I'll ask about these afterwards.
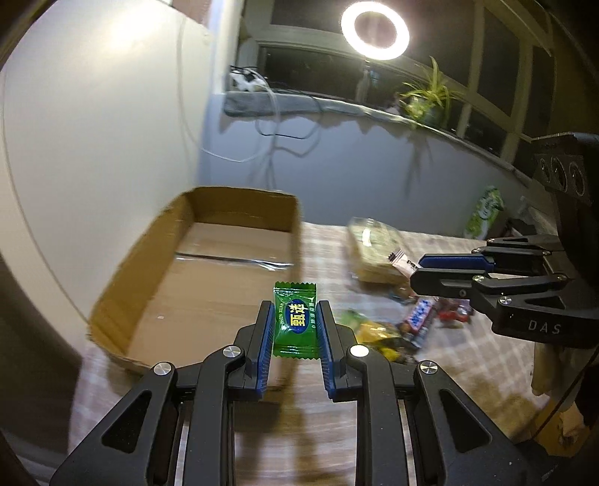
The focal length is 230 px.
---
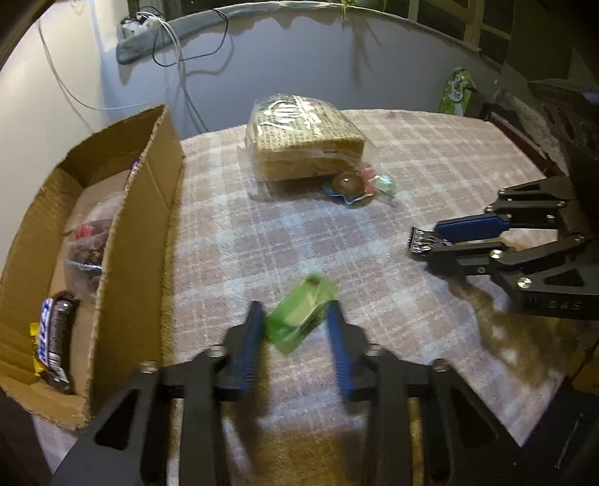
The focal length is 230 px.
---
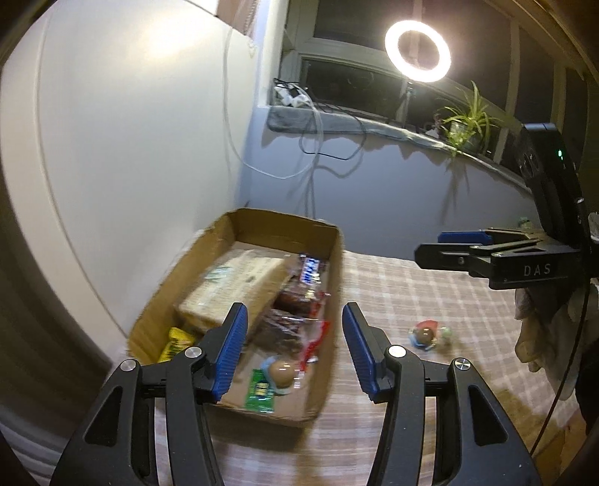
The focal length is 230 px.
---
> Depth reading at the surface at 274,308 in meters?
0.237
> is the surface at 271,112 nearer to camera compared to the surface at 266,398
No
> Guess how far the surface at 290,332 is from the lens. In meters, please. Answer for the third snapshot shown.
0.205
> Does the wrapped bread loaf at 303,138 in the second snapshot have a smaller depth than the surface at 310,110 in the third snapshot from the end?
Yes
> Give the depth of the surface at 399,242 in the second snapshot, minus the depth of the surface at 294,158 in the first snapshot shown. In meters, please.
-0.547
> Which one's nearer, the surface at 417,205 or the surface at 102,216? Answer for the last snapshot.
surface at 102,216
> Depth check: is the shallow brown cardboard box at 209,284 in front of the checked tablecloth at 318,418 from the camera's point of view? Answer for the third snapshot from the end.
No
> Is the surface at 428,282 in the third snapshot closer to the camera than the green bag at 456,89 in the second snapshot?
Yes
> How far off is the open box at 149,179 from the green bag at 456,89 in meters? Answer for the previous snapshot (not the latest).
1.011
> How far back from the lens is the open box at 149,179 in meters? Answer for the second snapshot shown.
0.125
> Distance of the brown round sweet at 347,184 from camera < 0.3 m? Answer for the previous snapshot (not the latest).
Yes
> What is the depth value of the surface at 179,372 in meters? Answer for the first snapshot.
0.069
